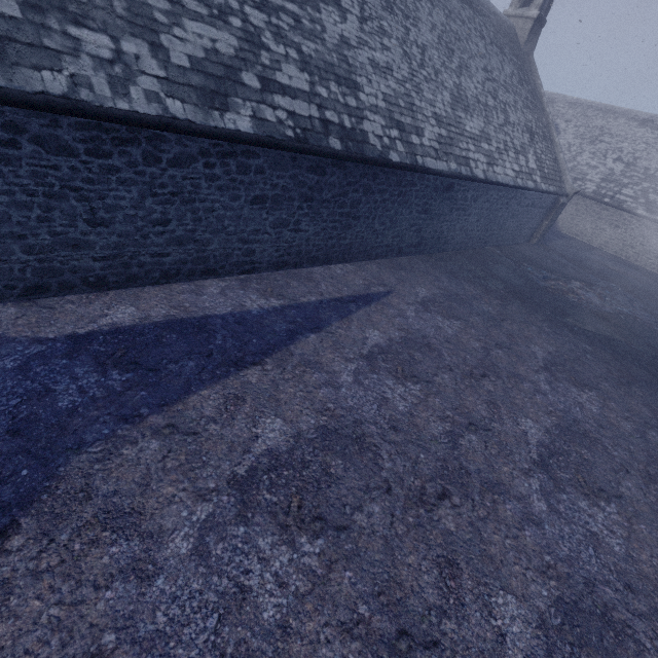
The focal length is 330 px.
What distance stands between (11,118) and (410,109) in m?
8.82

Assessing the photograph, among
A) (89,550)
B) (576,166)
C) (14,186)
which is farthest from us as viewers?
(576,166)

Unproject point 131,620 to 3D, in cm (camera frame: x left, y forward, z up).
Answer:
(162, 270, -239)

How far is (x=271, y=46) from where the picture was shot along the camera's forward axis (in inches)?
251

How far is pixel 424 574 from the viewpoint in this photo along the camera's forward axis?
11.7 feet

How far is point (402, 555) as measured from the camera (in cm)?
366

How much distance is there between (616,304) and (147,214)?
17.3m

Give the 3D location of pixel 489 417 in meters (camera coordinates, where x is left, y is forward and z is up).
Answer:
(-2.89, 5.91, -1.60)

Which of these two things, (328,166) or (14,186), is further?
(328,166)

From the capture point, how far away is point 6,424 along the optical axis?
3.65 meters

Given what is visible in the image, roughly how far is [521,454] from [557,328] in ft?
21.0

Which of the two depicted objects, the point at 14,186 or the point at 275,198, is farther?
the point at 275,198

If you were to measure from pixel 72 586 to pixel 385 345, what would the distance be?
5.56 m

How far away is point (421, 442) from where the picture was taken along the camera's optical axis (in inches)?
198

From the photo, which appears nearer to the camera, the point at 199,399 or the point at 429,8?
the point at 199,399

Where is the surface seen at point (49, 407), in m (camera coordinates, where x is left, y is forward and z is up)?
(3.33, 3.93, -0.94)

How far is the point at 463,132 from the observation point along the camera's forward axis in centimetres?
1112

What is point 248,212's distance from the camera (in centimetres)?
673

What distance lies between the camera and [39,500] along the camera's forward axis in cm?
318

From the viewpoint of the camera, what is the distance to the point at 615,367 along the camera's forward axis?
8961 mm

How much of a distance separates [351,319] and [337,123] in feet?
14.0

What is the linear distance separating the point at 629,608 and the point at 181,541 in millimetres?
5163

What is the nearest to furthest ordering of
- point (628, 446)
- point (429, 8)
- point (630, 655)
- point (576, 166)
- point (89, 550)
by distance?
point (89, 550), point (630, 655), point (628, 446), point (429, 8), point (576, 166)
